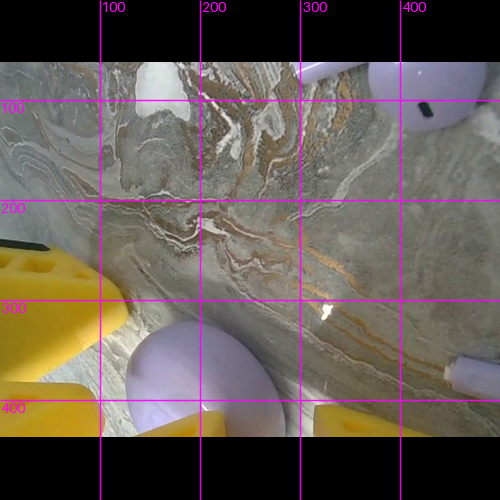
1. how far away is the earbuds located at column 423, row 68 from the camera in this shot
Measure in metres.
0.056 m
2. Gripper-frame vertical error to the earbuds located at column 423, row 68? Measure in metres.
up: 0.073 m
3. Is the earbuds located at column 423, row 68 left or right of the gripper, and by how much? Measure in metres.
right: 0.020 m
